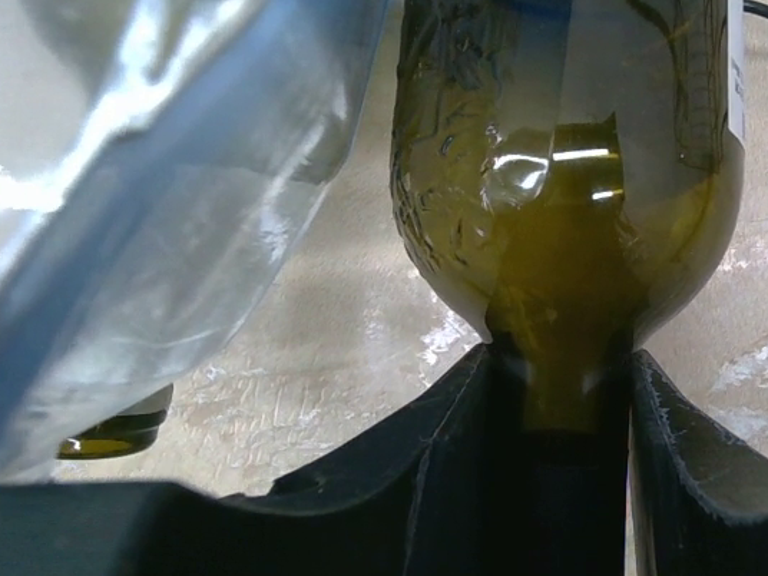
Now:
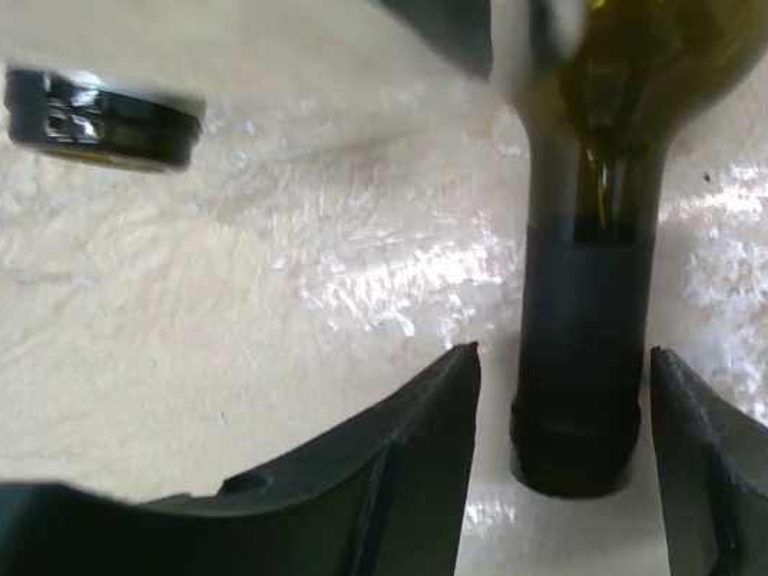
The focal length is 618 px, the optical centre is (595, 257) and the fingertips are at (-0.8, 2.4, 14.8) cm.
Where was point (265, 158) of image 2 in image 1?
[232, 373]
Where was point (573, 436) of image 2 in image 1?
out of view
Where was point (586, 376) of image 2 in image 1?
out of view
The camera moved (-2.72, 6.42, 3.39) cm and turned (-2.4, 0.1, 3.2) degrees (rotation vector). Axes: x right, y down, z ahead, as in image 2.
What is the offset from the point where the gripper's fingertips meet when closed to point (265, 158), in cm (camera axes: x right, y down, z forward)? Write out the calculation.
Same point in image 1: (232, 373)
Lens distortion: small
Without the rotation = (232, 373) rotated by (2.4, -0.1, -3.2) degrees = (240, 366)
Disparity in y = 366 - 158 = 208 px
Pixels from centre = 366 - 257 = 109 px
Depth = (focal length * move down - pixels from centre * move ahead) / disparity = (618 * 6.42 - 109 * 3.39) / 208 = (3967.56 - 369.51) / 208 = 3598.05 / 208 = 17.3 cm
Right of the camera = (x - centre x) * depth / focal length = (265 - 595) * 17.3 / 618 = -9.2 cm
Down from the camera = (y - centre y) * depth / focal length = (158 - 257) * 17.3 / 618 = -2.8 cm
From the fingertips = (right, down, depth) - fingertips = (-9.2, -2.8, 17.3) - (-0.8, 2.4, 14.8) = (-8.4, -5.2, 2.5) cm
If I closed now, would that point be between the fingertips? no
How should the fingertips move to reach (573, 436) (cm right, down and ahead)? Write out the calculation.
Same point in image 1: out of view, so can't triangulate
Estimated depth ~ 13.2 cm
Right of the camera = (x - centre x) * depth / focal length = (573 - 595) * 13.2 / 618 = -0.5 cm
Down from the camera = (y - centre y) * depth / focal length = (436 - 257) * 13.2 / 618 = 3.8 cm
From the fingertips = (right, down, depth) - fingertips = (-0.5, 3.8, 13.2) - (-0.8, 2.4, 14.8) = (0.3, 1.4, -1.6) cm
If I closed now, would that point be between the fingertips? yes
